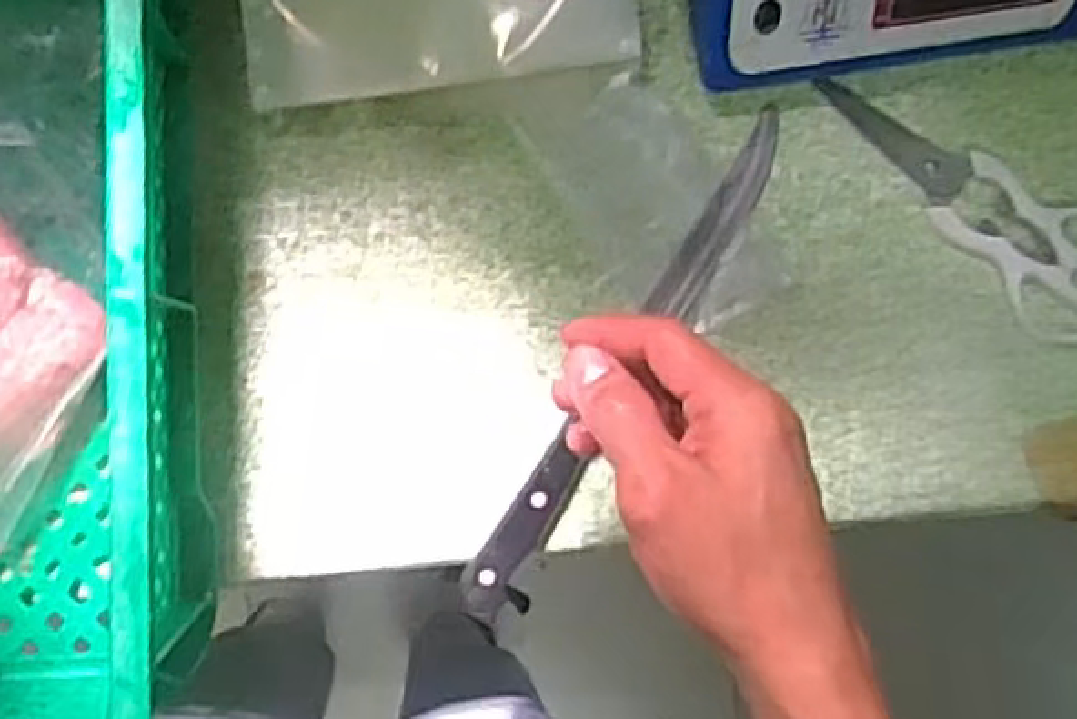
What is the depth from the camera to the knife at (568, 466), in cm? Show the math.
Edge pixels: (777, 140), (470, 617)
True size across the view ≈ 29.2 cm
Size in the image = √((777 − 470)² + (617 − 140)²) = 567 px
Focal length ≈ 1110 px
Depth = focal length × true size ÷ size in the image = 1110 × 29.2 ÷ 567 = 57.2 cm
